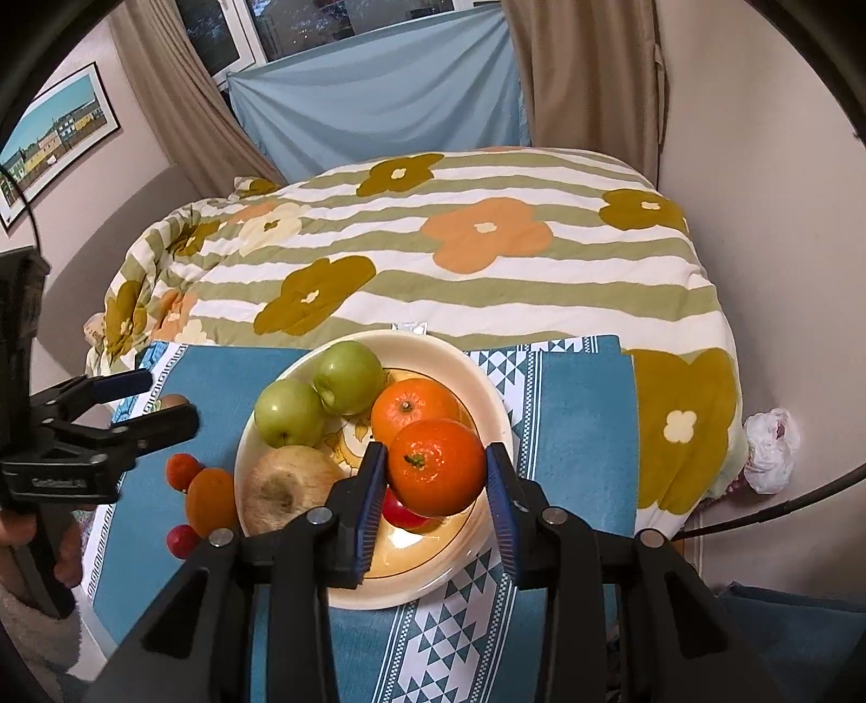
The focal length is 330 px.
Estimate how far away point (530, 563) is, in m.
0.06
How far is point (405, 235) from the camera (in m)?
0.71
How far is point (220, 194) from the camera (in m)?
1.34
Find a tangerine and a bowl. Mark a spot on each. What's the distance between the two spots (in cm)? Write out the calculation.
Tangerine: pixel (410, 401), depth ~ 19.7 cm
Bowl: pixel (410, 564), depth ~ 18.0 cm
Gap across the image ~ 10.2 cm
Depth gap = 19.7 - 18.0 = 1.7 cm
Total distance = sqrt(gap across the image**2 + depth gap**2) = sqrt(10.2**2 + 1.7**2) = 10.3 cm
